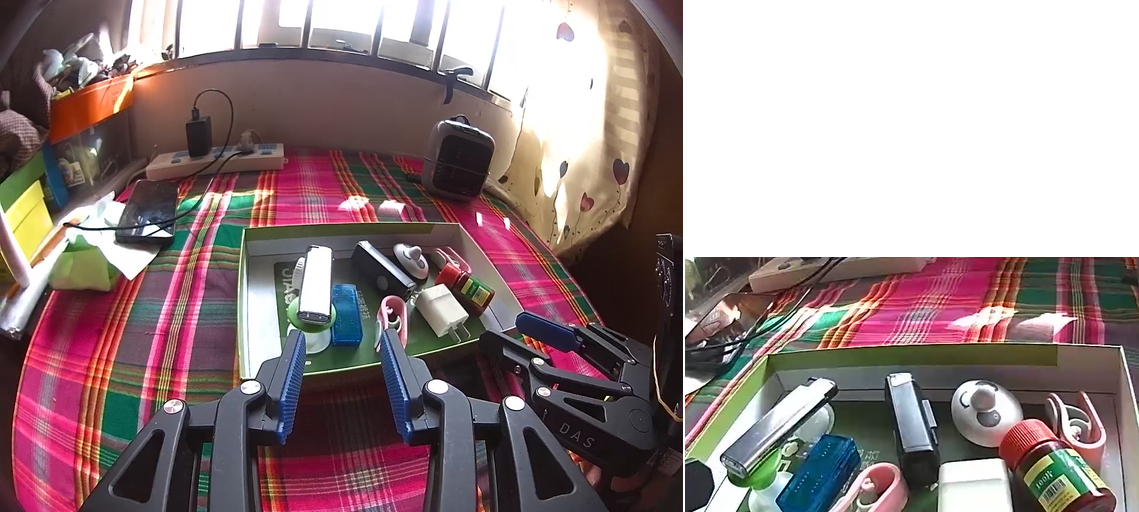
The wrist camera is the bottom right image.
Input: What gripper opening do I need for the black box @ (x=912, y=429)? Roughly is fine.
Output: Approximately 2 cm
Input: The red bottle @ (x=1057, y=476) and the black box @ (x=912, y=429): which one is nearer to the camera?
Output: The red bottle
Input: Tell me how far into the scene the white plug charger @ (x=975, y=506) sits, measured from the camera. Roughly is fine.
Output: Approximately 17 cm
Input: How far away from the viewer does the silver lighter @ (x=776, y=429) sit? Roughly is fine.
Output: Approximately 19 cm
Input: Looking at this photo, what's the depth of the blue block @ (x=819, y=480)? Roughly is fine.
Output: Approximately 20 cm
